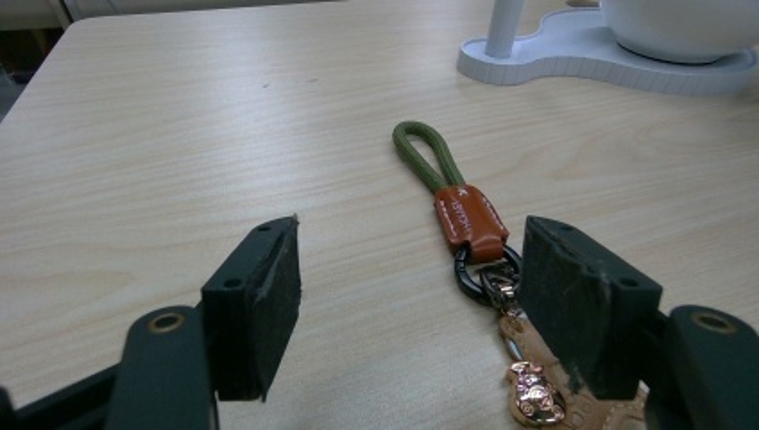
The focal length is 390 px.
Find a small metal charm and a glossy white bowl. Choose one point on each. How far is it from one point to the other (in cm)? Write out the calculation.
Small metal charm: pixel (536, 400), depth: about 11.3 cm
Glossy white bowl: pixel (688, 31), depth: about 26.7 cm
Offset in the image plane: about 24.8 cm
Depth offset = 26.7 - 11.3 = 15.4 cm
Straight-line distance = sqrt(offset in the image plane^2 + depth offset^2) = sqrt(24.8^2 + 15.4^2) = 29.2 cm
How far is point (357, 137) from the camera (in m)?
0.227
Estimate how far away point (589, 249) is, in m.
0.080
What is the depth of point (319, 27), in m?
0.368
